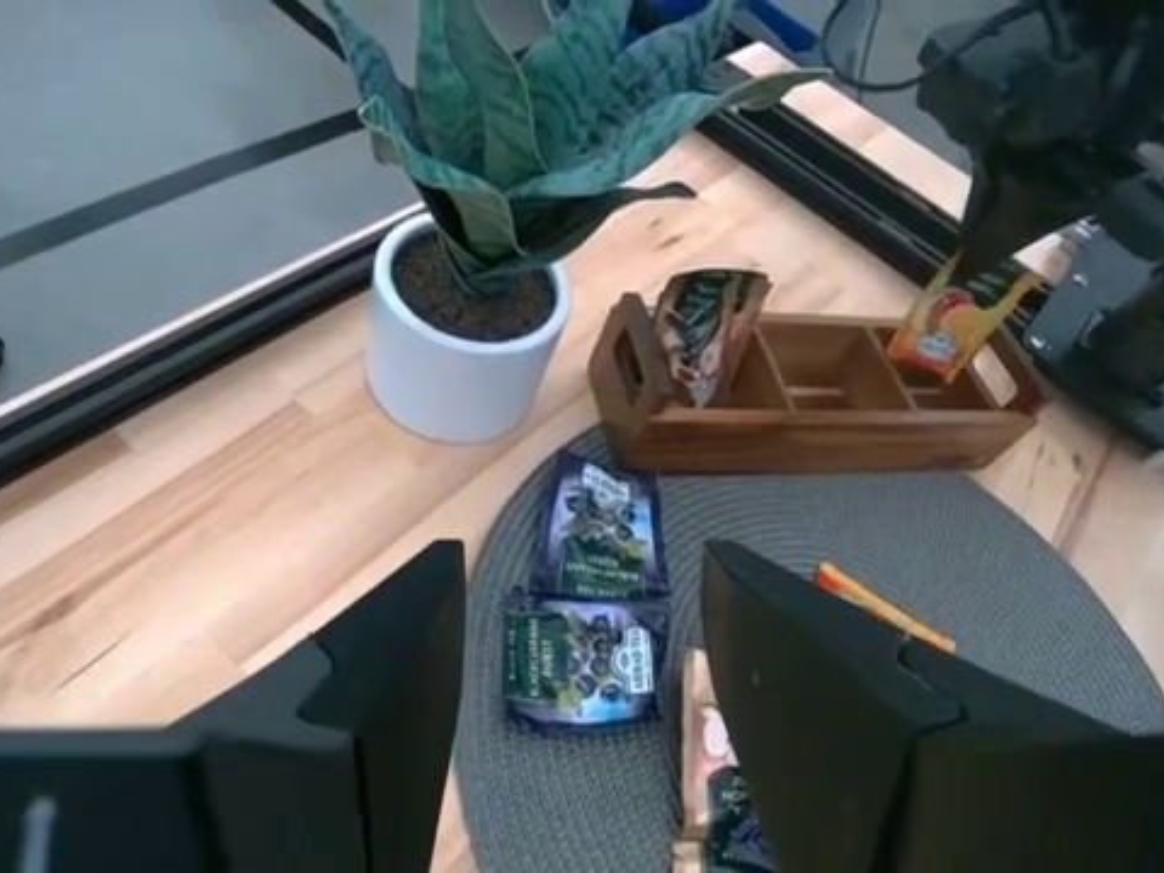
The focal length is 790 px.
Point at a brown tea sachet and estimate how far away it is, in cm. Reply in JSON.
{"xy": [711, 299], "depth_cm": 40.0}
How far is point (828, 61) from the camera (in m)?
2.006
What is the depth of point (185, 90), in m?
1.798
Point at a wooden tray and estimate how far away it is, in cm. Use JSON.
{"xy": [883, 408], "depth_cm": 45.0}
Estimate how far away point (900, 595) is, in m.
0.410
